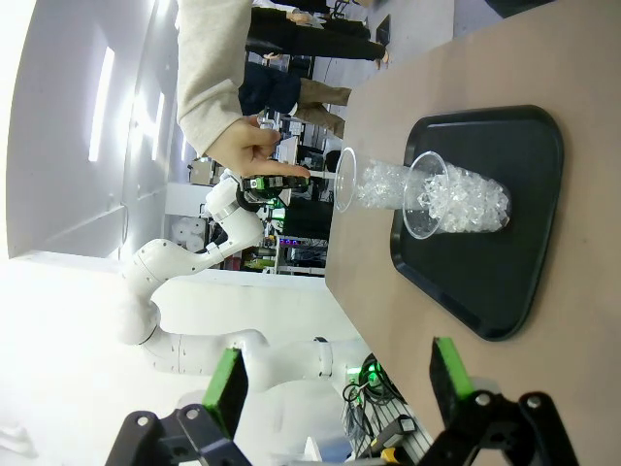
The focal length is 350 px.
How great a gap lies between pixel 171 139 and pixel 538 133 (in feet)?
16.62

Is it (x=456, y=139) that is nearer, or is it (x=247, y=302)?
(x=456, y=139)

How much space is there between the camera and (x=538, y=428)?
0.07 metres

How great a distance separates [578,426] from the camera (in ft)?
0.72

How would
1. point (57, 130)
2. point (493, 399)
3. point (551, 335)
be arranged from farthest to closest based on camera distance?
1. point (57, 130)
2. point (551, 335)
3. point (493, 399)

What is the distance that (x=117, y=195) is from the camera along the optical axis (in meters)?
3.42

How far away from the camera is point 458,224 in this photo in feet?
1.08

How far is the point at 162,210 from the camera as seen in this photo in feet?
15.61

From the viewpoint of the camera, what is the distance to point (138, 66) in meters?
3.27

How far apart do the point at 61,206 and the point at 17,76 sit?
45.90 inches

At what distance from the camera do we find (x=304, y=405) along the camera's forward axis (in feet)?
4.03

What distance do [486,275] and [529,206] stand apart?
0.10 metres

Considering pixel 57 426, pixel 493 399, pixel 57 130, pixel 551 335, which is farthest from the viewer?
pixel 57 130

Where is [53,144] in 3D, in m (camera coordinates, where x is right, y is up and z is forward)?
(-1.875, 0.763, 2.148)

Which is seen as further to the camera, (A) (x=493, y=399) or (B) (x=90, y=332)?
(B) (x=90, y=332)

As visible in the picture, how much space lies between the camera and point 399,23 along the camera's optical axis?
7.188ft

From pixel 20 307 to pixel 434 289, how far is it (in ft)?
4.44

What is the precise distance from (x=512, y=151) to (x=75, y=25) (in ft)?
10.00

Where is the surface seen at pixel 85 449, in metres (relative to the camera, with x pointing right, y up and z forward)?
(-0.873, -0.832, 1.071)

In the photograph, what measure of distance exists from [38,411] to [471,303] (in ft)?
5.08

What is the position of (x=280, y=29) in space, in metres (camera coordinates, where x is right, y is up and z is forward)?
(-0.134, 1.431, 2.055)

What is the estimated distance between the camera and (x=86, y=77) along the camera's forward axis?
2377 mm

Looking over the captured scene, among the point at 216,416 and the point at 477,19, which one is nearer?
the point at 216,416
